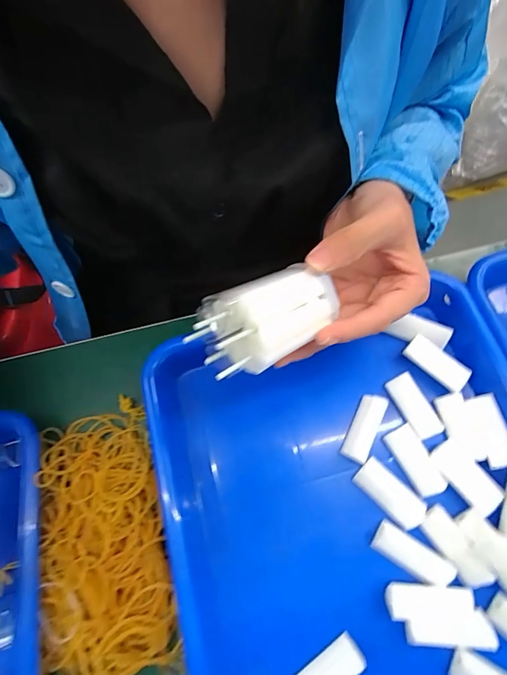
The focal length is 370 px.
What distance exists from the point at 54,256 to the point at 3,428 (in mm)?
130

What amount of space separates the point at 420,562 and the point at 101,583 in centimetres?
19.4

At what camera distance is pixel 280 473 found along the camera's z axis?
26.8 centimetres

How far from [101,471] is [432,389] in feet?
0.798

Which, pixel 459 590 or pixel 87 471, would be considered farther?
pixel 87 471

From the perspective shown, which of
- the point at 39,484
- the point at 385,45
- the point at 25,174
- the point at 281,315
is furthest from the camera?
the point at 39,484

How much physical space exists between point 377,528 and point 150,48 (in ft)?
0.996

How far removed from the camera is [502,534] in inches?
8.72

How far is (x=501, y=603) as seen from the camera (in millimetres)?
220

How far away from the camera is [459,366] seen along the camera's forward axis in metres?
0.265

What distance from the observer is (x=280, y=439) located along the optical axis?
0.905 feet

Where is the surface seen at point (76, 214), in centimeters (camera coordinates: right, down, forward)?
(-11.4, -7.9, 23.8)

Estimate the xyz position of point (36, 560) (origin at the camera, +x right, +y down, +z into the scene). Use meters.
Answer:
(-0.138, 0.143, 0.236)

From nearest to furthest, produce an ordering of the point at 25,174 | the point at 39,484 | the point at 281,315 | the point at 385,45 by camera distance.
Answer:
the point at 281,315, the point at 385,45, the point at 25,174, the point at 39,484

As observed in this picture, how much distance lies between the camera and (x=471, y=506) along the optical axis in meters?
0.235

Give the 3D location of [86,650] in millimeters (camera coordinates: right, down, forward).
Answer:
(-101, 189, 224)

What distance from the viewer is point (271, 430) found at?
10.98 inches

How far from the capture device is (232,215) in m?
0.225

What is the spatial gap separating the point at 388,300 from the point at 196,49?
166 mm

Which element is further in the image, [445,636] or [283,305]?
[445,636]

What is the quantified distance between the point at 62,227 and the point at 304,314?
18.1 cm

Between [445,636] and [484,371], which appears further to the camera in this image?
[484,371]

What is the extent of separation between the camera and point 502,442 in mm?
246
